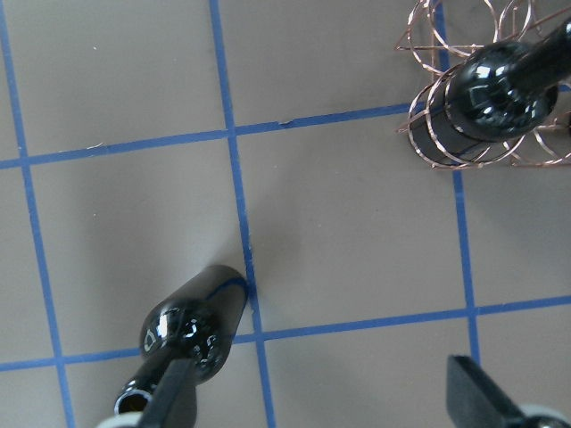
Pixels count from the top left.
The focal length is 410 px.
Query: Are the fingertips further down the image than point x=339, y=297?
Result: Yes.
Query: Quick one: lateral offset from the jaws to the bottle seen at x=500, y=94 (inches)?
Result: Roughly 5 inches to the right for the bottle seen at x=500, y=94.
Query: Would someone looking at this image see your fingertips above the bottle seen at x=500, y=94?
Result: No.
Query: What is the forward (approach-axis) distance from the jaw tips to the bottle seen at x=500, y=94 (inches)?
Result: The bottle seen at x=500, y=94 is 5 inches ahead.
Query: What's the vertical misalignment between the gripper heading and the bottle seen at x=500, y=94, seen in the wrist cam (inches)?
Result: About 5 inches up.
